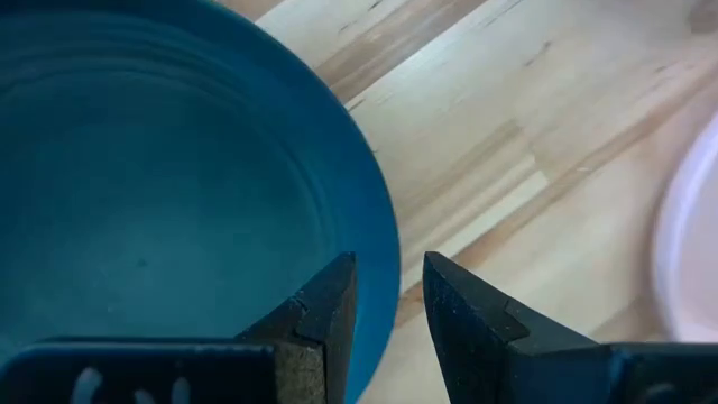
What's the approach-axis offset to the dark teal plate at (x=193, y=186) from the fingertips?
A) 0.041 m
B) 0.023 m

A

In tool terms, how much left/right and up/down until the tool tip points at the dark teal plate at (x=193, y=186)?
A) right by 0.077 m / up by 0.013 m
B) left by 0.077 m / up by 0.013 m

B

